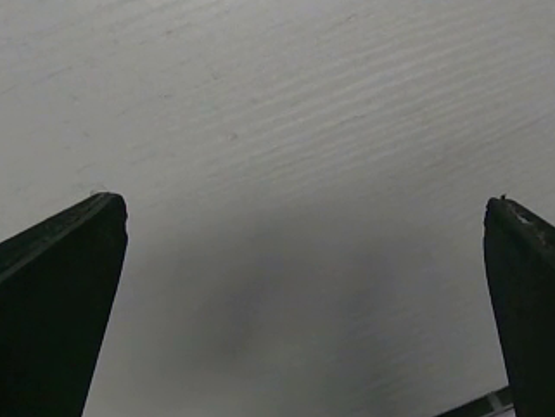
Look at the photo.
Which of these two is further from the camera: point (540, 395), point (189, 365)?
Point (189, 365)
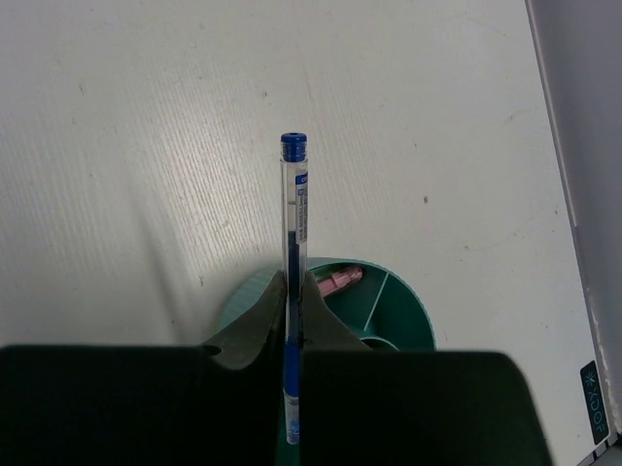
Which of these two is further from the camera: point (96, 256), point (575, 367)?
Point (575, 367)
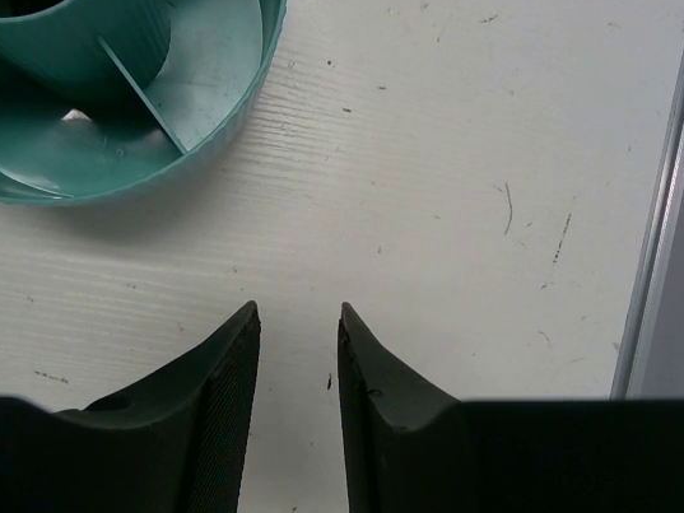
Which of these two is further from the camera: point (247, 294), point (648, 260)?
Point (648, 260)
